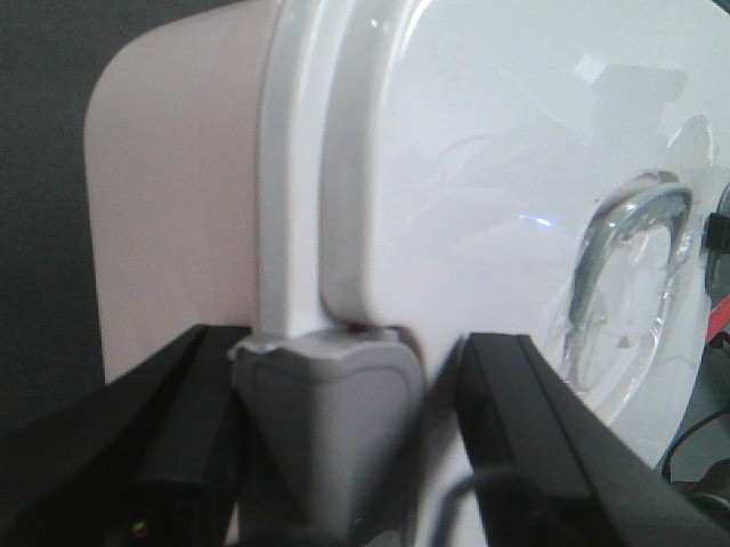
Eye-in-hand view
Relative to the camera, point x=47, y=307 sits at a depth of 31 centimeters.
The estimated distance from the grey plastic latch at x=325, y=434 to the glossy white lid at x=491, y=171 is 6 centimeters.
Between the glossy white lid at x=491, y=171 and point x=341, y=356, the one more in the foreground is point x=341, y=356.
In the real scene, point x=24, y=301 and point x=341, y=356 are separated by 28 centimeters, point to point.
